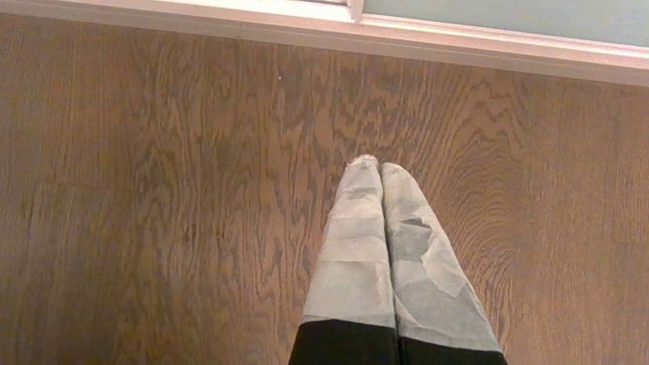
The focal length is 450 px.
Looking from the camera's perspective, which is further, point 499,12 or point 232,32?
point 232,32

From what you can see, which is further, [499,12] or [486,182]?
[486,182]

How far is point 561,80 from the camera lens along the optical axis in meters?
0.623

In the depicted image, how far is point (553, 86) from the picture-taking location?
24.53 inches

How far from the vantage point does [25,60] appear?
616 mm

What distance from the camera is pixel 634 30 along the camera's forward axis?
502mm

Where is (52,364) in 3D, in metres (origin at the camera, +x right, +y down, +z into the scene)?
(-0.360, 0.241, 0.583)

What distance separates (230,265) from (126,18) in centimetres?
35.7

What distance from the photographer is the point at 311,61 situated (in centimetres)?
62.0

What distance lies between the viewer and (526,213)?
2.006 ft

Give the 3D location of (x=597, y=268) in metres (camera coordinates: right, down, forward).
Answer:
(0.386, 0.122, 0.611)

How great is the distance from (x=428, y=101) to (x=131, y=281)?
470 mm

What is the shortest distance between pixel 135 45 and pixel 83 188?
0.679 feet

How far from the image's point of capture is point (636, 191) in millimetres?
619

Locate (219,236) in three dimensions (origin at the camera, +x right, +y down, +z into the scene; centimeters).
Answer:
(-14.1, 7.2, 59.9)

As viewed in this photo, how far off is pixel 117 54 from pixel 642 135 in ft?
2.452

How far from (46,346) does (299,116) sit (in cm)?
45.6

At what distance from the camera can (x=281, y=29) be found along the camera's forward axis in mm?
587

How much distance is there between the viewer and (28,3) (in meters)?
0.598

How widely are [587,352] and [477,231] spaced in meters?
0.232
